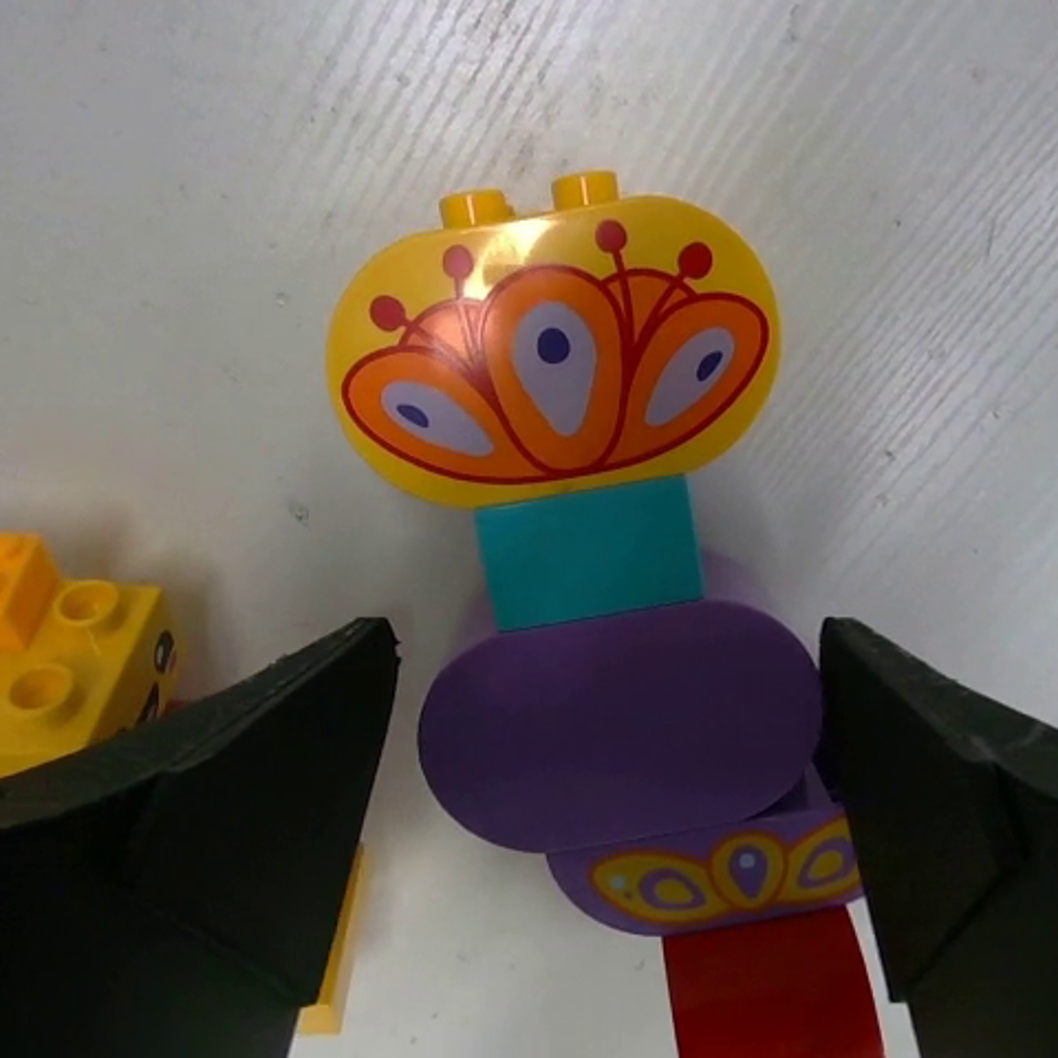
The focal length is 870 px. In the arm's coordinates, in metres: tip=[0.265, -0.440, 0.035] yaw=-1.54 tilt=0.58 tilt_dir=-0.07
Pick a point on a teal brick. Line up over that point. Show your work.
Teal brick: pixel (571, 556)
Going straight down, the gripper lands at: (600, 635)
Error right in the image ≈ -0.004 m
Error up in the image ≈ 0.021 m
Image right, in the arm's axes = (cos(yaw), sin(yaw)) = (cos(-1.54), sin(-1.54)) = (0.031, -1.000)
Image up, in the arm's axes = (-sin(yaw), cos(yaw)) = (1.000, 0.031)
Move = error right × image right + error up × image up = -0.004 × (0.031, -1.000) + 0.021 × (1.000, 0.031) = (0.021, 0.005) m
Target = tip + move = (0.265, -0.440) + (0.021, 0.005) = (0.286, -0.435) m
Length of the move = √(0.021² + 0.005²) = 0.022 m
Lined up before moving (within 0.02 m)? 0.022 ≥ 0.02, so no
